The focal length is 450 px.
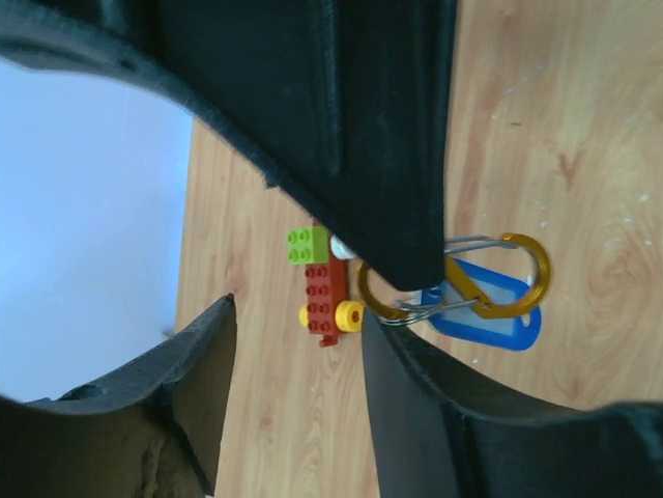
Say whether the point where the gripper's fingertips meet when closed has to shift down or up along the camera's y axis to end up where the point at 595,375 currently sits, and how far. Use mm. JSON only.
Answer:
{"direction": "down", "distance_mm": 57}

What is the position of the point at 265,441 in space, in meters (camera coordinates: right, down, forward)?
(-0.076, 0.221, 0.508)

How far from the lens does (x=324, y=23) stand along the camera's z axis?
3.42 inches

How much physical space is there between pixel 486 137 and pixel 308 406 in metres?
0.304

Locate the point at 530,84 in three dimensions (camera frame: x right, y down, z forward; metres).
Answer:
(0.130, -0.108, 0.302)

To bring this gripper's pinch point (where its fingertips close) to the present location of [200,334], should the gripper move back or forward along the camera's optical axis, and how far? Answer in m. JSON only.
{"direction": "back", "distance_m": 0.046}

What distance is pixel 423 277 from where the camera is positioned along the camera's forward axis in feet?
0.351

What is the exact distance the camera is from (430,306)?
0.117 meters

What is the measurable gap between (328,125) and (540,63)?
26.2 centimetres

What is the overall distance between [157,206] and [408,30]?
61.1cm

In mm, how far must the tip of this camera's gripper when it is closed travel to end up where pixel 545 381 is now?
219

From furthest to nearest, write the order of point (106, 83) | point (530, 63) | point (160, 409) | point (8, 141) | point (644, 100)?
point (106, 83), point (8, 141), point (530, 63), point (644, 100), point (160, 409)

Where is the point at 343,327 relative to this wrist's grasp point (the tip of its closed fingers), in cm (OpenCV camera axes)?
(2.1, 4.9, 24.1)

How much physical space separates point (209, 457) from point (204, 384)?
0.020 m

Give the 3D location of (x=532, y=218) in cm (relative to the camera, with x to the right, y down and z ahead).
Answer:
(13.2, -2.0, 30.2)

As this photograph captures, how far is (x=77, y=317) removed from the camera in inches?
23.24

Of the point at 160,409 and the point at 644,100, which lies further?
the point at 644,100

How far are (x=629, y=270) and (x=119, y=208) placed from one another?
1.893ft

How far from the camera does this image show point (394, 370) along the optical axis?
9.6 centimetres

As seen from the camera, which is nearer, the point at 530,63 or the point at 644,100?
the point at 644,100

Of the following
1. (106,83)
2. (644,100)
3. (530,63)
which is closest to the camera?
(644,100)

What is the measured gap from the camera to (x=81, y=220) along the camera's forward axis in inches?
22.48

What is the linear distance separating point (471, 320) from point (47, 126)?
58.4 cm

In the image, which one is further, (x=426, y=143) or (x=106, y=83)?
(x=106, y=83)

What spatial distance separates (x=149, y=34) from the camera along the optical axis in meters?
0.080

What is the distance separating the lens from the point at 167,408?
0.218 feet

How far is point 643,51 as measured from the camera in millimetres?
259
